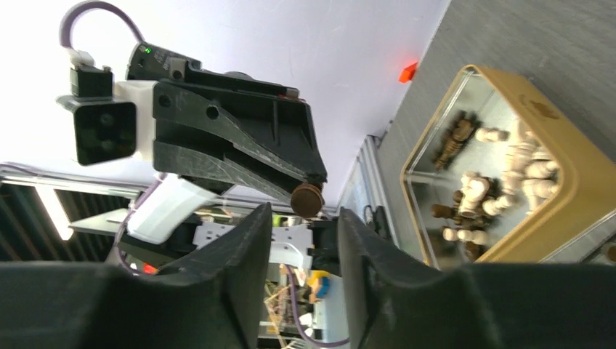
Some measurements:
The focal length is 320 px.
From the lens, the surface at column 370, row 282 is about 2.7 inches away.
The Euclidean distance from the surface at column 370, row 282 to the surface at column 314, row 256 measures 18.3 inches.
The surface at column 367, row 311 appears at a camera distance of 2.8 inches.
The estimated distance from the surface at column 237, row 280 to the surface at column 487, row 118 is 14.7 inches.
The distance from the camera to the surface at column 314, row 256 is 20.5 inches.
